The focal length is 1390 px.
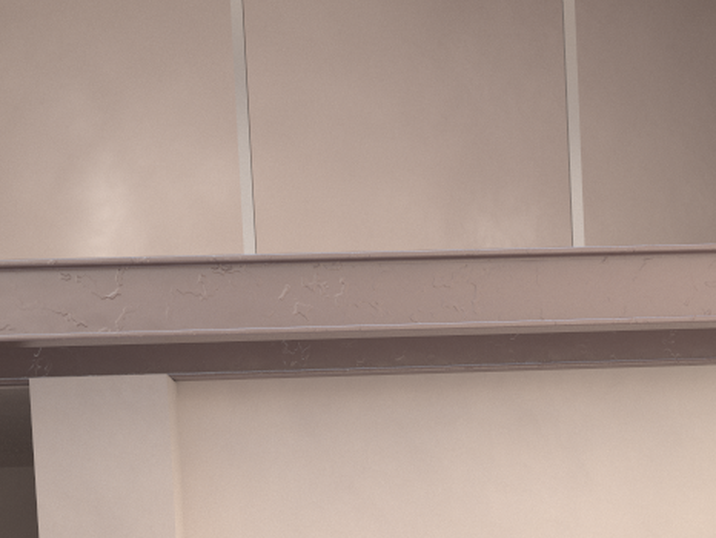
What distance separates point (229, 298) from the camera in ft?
12.5

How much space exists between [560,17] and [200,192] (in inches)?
69.5

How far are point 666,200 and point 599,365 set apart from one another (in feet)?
7.24

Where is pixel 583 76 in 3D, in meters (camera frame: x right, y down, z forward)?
(1.01, -0.83, 6.59)

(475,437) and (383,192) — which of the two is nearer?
(475,437)

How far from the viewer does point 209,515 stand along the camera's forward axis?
14.4 ft

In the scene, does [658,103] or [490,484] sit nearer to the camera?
[490,484]

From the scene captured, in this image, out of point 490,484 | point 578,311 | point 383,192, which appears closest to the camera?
point 578,311

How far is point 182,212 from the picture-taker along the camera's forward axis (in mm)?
6488

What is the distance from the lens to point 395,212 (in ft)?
21.2

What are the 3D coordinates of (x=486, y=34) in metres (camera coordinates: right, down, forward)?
(0.58, -0.99, 6.64)

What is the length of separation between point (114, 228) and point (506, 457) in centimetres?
265

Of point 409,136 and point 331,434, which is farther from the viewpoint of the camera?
point 409,136

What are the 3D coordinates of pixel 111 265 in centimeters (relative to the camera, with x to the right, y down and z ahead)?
(-63, 0, 382)

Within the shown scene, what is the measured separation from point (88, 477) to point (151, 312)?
0.70 meters

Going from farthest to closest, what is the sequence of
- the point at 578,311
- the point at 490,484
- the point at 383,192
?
1. the point at 383,192
2. the point at 490,484
3. the point at 578,311

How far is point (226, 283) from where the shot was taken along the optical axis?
382 cm

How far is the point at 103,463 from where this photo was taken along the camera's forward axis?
425 centimetres

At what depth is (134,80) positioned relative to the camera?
6617 millimetres

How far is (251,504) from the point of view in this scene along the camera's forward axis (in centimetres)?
440

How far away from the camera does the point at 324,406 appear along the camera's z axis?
4.46 m

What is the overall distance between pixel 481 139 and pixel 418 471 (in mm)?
2453

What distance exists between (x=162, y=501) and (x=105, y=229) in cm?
245
